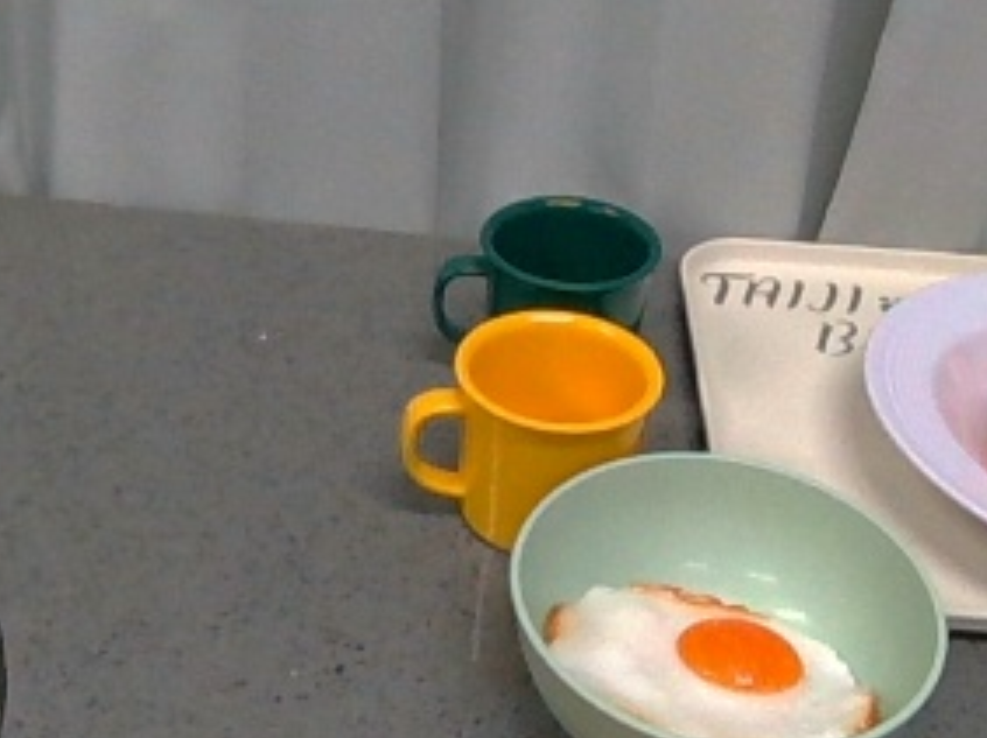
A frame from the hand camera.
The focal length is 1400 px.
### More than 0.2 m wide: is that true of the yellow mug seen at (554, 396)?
No

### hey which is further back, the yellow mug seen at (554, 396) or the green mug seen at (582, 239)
The green mug

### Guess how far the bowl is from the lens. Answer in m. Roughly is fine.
About 0.48 m

